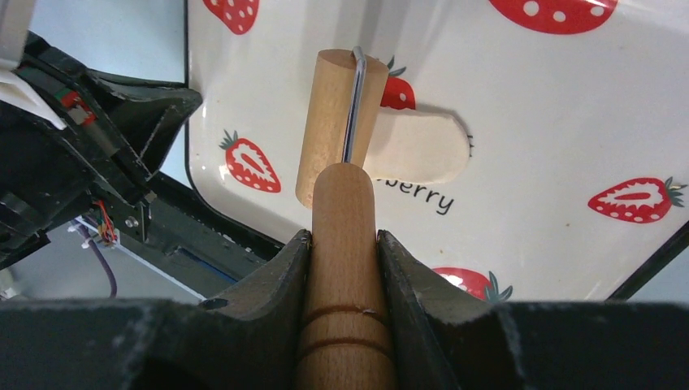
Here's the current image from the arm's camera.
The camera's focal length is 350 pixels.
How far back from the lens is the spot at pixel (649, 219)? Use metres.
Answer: 0.211
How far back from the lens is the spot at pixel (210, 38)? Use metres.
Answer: 0.266
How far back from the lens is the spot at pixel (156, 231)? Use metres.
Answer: 0.415
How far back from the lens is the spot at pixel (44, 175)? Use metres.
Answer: 0.183
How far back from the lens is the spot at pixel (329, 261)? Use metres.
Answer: 0.117
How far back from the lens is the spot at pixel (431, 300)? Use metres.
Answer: 0.076
